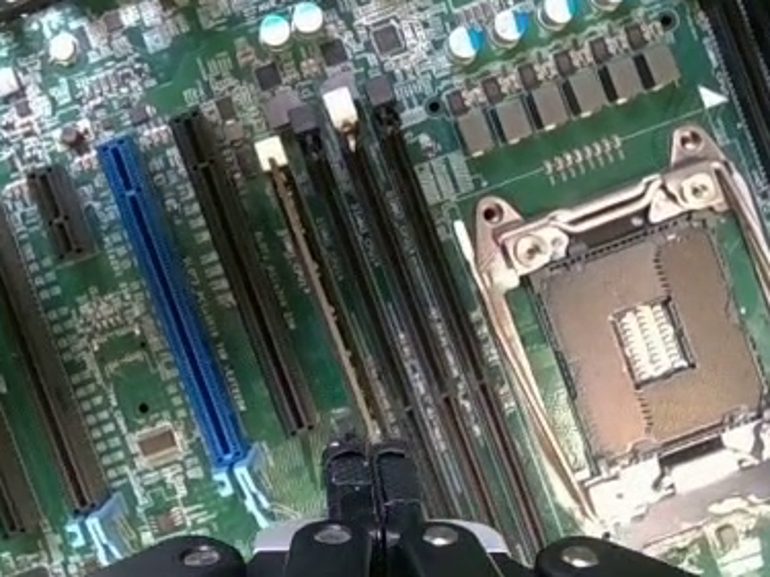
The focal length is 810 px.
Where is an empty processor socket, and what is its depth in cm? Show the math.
Pixel: (658, 339)
Edges: (617, 245), (686, 444)
Span in pixels = √((686 - 617)² + (444 - 245)²) = 211 px
Physical span ≈ 5.6 cm
Distance = focal length × physical span / span in pixels = 810 × 5.6 / 211 = 21.5 cm
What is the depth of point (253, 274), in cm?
21.0
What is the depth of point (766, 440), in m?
0.211
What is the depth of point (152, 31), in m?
0.219
